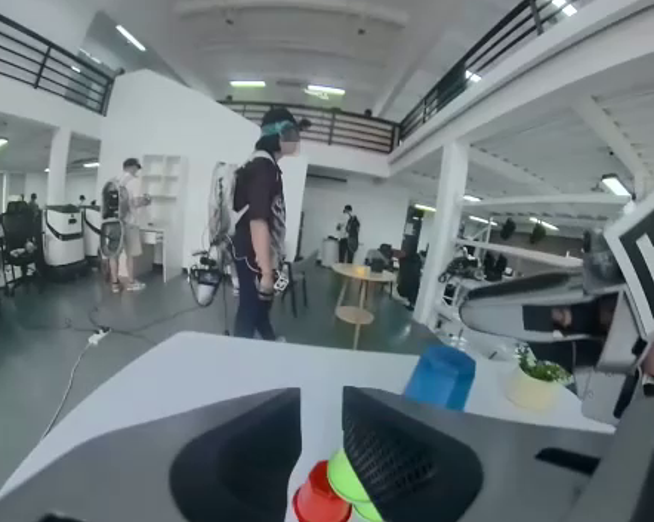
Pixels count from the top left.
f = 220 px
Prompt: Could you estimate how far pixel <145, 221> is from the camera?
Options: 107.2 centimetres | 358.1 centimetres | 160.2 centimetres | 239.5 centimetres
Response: 358.1 centimetres

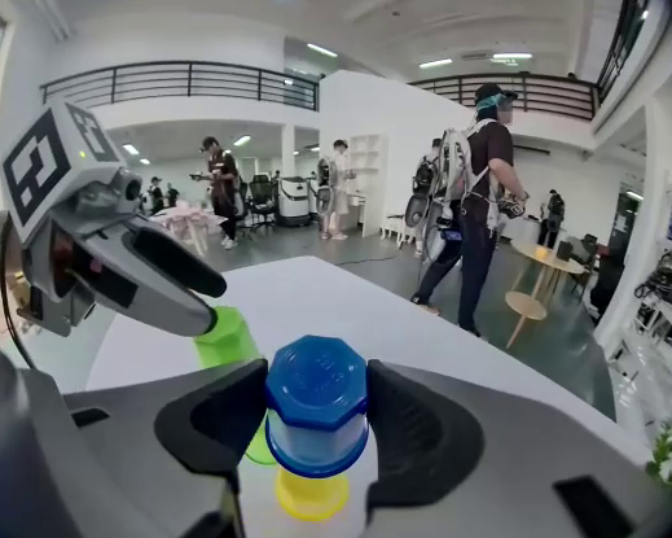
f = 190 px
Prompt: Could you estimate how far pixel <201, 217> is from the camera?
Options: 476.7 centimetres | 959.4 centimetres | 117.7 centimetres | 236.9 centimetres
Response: 236.9 centimetres

